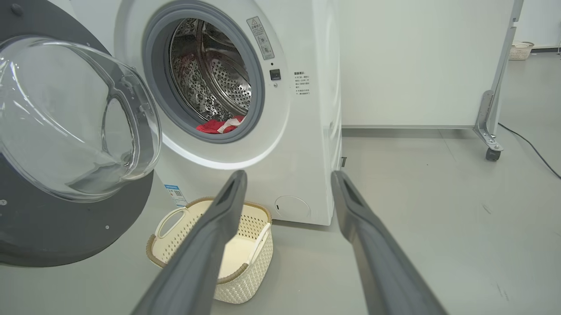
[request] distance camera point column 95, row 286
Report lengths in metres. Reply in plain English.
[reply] Looks like 0.609 m.
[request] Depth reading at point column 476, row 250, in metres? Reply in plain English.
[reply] Estimated at 0.529 m.
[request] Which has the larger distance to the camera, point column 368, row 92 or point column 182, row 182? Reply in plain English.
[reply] Point column 368, row 92 is farther.
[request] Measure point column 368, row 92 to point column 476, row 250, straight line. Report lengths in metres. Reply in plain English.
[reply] Just about 0.697 m.
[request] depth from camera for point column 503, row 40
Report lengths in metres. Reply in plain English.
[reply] It's roughly 0.691 m from the lens.
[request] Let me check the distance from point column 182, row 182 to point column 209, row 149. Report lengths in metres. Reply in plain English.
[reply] About 0.182 m.
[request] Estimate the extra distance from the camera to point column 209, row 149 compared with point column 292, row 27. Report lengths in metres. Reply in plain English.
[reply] Just about 0.250 m.
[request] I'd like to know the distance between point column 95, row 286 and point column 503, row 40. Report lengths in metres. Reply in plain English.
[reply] My estimate is 1.543 m.
